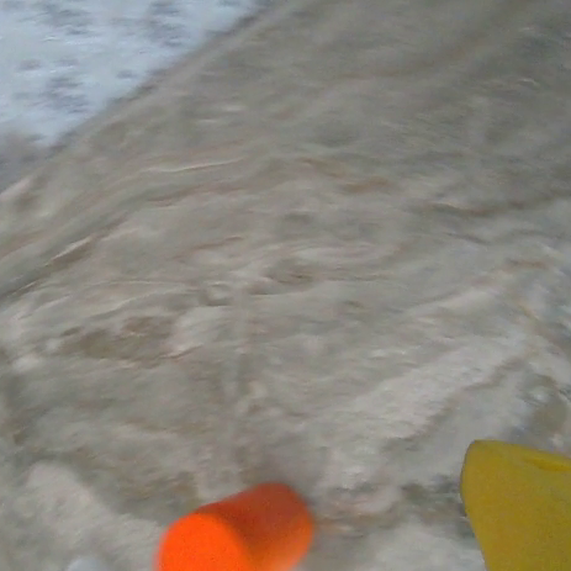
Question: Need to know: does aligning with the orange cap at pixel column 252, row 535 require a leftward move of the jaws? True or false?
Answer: false

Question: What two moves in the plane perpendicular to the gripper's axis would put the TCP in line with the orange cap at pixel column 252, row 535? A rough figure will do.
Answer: right by 1 cm / down by 13 cm

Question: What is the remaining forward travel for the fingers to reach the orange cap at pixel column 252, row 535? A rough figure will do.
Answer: 9 cm

